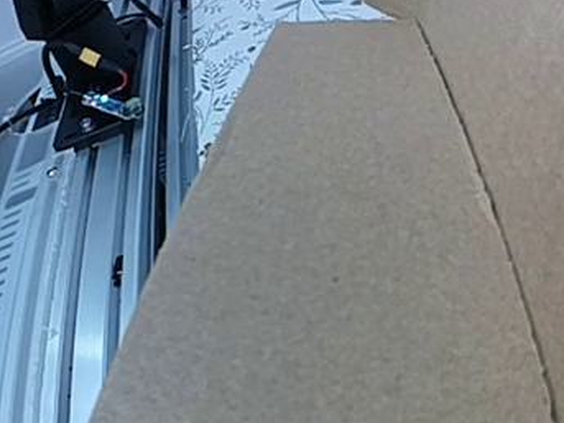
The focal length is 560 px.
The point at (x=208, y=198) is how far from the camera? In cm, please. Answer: Approximately 8.8 cm
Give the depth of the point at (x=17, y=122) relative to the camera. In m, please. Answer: Approximately 0.486 m
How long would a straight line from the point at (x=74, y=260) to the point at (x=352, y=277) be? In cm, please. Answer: Approximately 29.8 cm
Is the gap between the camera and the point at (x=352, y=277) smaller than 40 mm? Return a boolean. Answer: False
